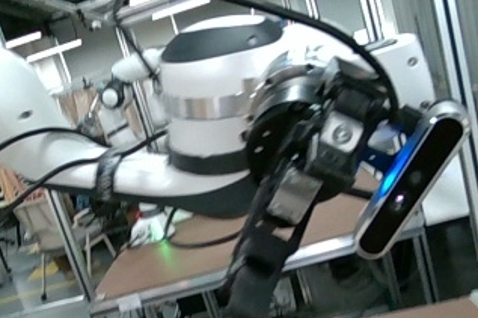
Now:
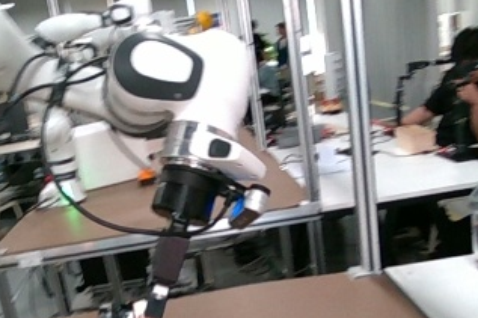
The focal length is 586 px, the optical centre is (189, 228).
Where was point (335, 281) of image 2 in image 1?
[459, 308]
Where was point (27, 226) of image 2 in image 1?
[122, 267]
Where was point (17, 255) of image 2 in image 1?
[116, 299]
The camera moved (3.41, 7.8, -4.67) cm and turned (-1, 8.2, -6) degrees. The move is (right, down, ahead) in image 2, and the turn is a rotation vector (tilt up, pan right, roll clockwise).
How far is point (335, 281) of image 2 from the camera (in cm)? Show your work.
Match in image 1: (459, 308)
Lens distortion: small
Corrected for the turn = (459, 308) rotated by (1, -8.2, 6) degrees = (354, 316)
Parallax in y = 316 - 281 = 35 px
Pixels from centre = 316 - 228 = 88 px
Depth = (focal length * move down - pixels from centre * move ahead) / parallax = (586 * 7.8 - 88 * (-4.67)) / 35 = (4570.8 - (-410.96)) / 35 = 4981.76 / 35 = 142.3 cm
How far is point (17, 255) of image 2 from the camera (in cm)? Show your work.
Match in image 1: (116, 299)
Lens distortion: small
Corrected for the turn = (116, 299) rotated by (1, -8.2, 6) degrees = (22, 278)
Parallax in y = 278 - 255 = 23 px
Pixels from centre = 278 - 228 = 50 px
Depth = (focal length * move down - pixels from centre * move ahead) / parallax = (586 * 7.8 - 50 * (-4.67)) / 23 = (4570.8 - (-233.5)) / 23 = 4804.3 / 23 = 208.9 cm
